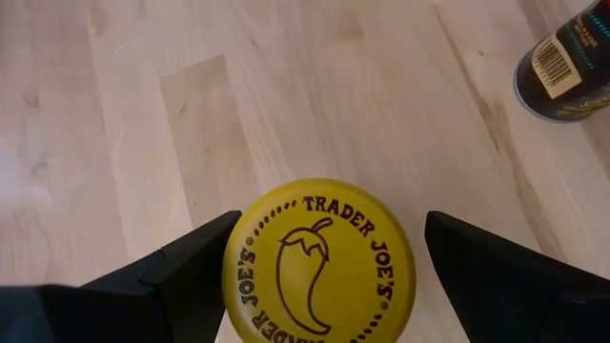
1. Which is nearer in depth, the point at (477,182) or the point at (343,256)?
point at (343,256)
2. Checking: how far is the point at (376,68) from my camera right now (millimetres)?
194
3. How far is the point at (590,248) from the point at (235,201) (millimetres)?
198
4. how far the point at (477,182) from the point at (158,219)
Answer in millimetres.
195
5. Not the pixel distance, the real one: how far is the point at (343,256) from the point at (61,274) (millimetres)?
217
